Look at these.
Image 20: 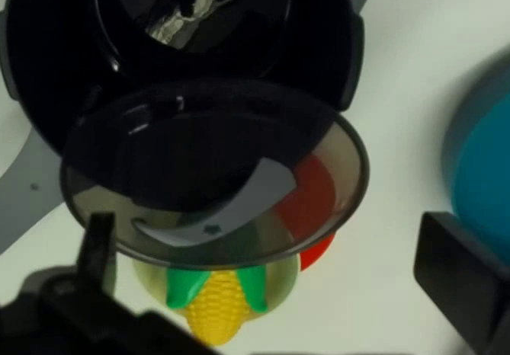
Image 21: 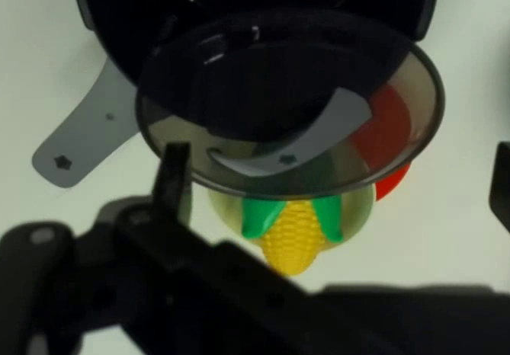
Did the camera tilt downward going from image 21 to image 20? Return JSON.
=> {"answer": "no"}
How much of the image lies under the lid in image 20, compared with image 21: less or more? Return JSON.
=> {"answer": "less"}
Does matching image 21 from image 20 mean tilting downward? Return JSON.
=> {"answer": "yes"}
